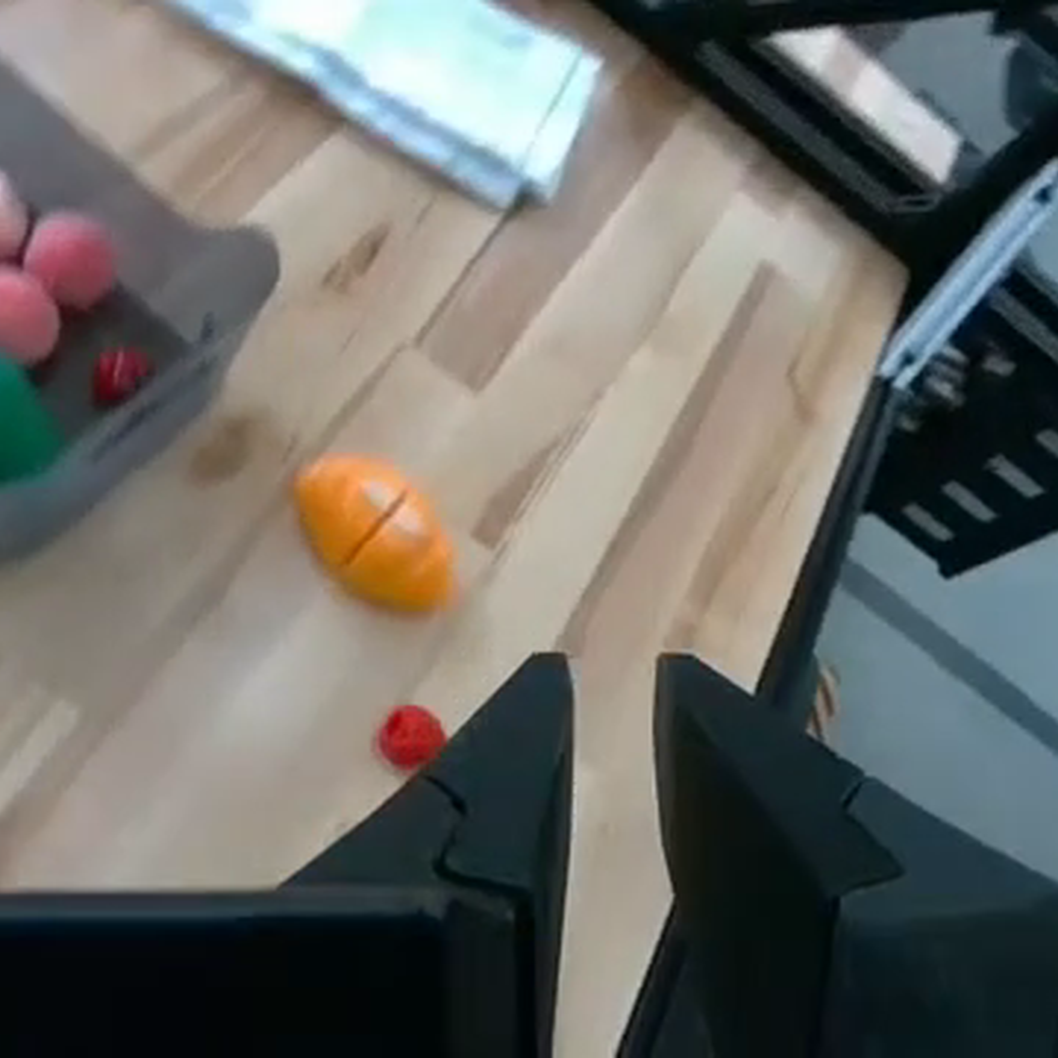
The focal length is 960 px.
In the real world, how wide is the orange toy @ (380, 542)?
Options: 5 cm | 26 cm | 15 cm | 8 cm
5 cm

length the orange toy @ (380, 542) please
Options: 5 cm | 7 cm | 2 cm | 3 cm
7 cm

